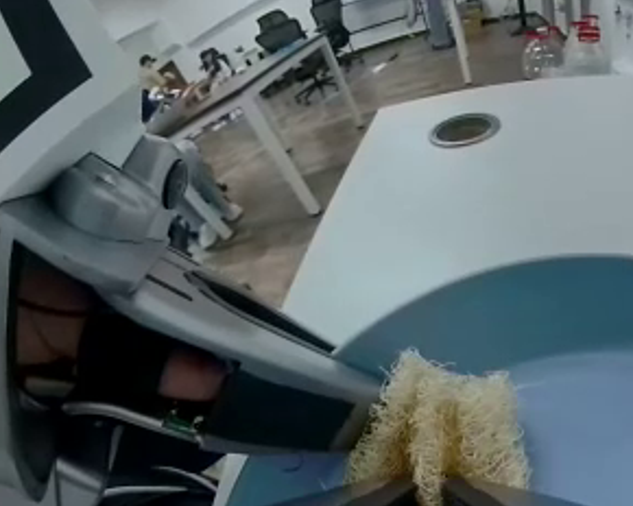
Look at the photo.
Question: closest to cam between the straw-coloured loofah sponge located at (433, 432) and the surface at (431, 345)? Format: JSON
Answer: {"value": "straw-coloured loofah sponge located at (433, 432)"}

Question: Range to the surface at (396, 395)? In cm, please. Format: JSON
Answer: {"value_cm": 11.0}

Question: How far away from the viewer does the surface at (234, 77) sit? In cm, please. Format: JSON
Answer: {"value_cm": 226.3}

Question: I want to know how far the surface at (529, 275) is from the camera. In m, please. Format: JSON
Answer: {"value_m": 0.107}

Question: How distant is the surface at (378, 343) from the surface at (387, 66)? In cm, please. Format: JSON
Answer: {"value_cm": 437.0}

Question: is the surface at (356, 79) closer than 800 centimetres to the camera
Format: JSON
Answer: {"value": true}

